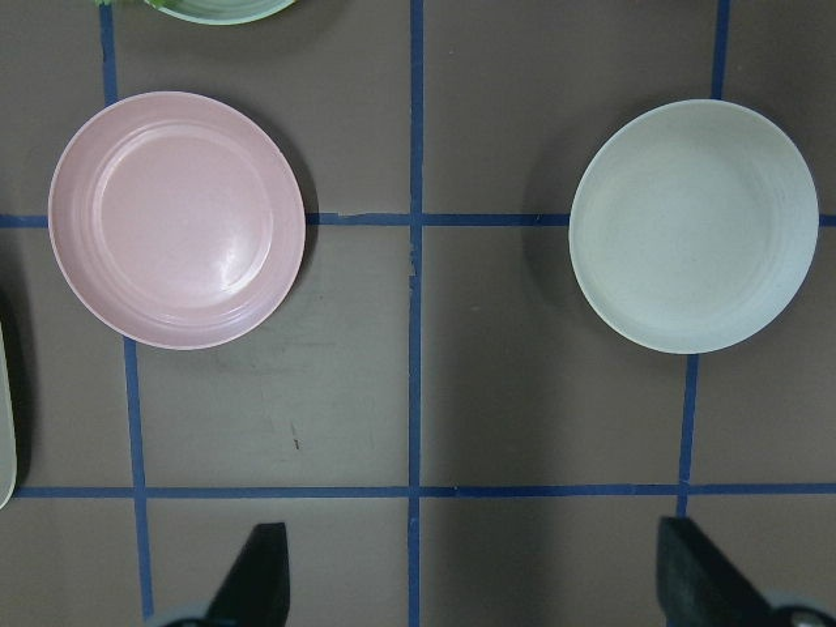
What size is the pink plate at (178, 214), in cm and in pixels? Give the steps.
True size ≈ 20.1 cm
Opposite edges: (176, 93), (176, 348)
Apparent size = 348 - 93 = 255 px
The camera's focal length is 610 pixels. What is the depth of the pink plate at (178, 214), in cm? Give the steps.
Distance = focal length * true size / apparent size = 610 * 20.1 / 255 = 48.1 cm
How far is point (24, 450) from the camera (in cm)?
52.7
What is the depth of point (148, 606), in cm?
55.3
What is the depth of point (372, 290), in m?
0.512
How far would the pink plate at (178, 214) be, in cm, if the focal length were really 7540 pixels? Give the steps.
Distance = focal length * true size / apparent size = 7540 * 20.1 / 255 = 594.3 cm
